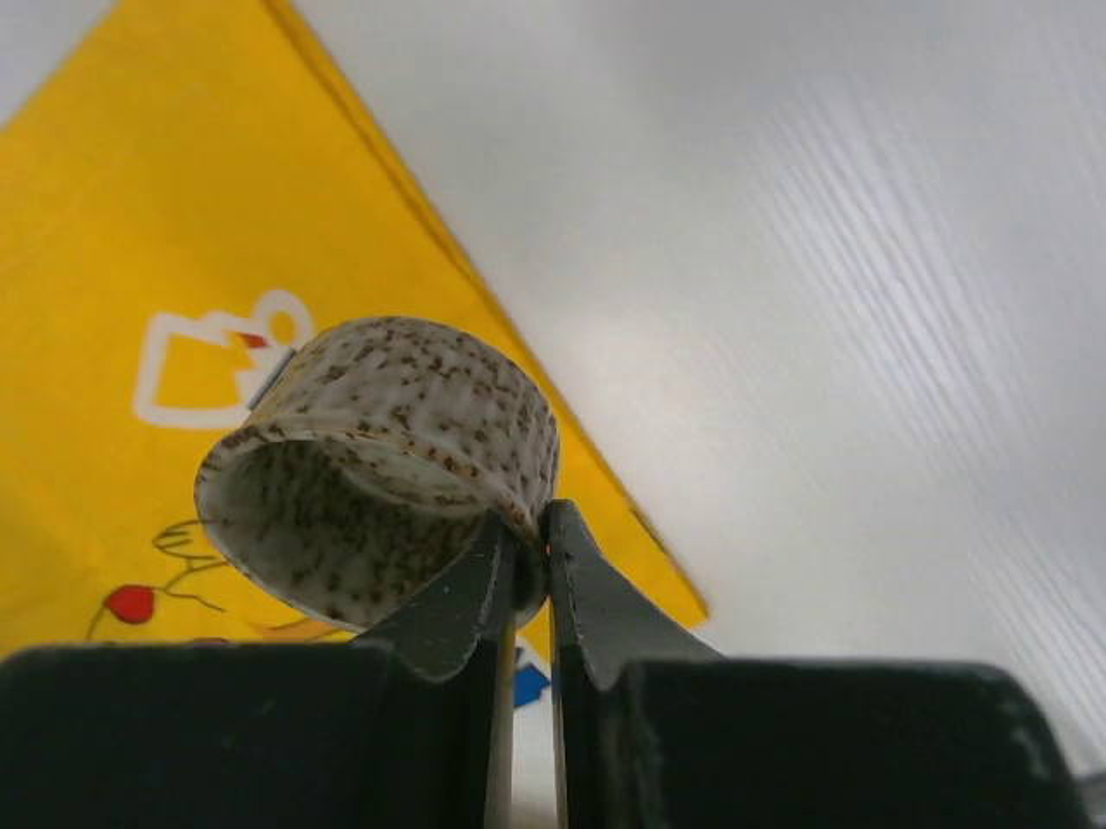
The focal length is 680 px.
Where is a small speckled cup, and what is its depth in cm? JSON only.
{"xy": [398, 432], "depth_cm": 11.3}
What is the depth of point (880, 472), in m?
0.303
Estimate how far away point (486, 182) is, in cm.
28.5
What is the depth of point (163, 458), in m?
0.361
